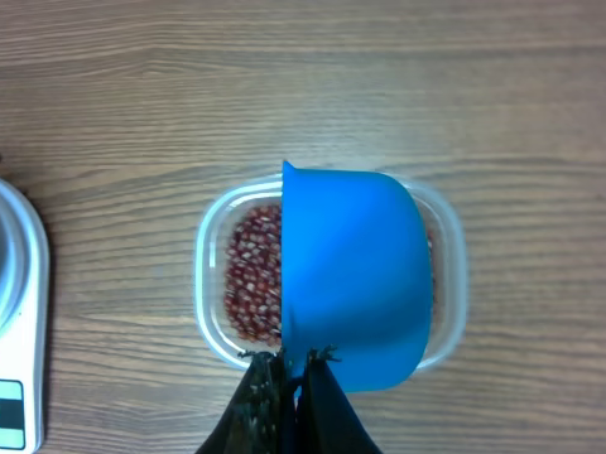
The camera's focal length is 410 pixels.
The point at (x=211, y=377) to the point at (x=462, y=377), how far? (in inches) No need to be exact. 7
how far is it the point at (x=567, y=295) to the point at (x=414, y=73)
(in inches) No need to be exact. 8
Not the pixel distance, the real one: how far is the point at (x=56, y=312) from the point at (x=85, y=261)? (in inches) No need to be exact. 2
